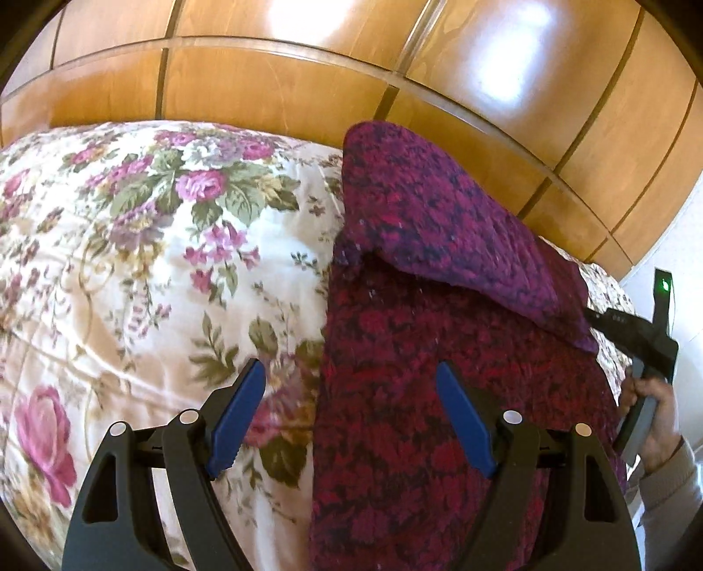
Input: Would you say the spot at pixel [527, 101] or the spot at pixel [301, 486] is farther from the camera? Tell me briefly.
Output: the spot at pixel [527, 101]
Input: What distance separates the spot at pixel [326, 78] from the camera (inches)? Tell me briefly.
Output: 12.6 in from the camera.
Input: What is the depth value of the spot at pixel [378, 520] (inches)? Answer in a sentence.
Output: The depth is 3.6 in.
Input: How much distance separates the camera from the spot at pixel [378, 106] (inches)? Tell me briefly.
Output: 14.2 in.
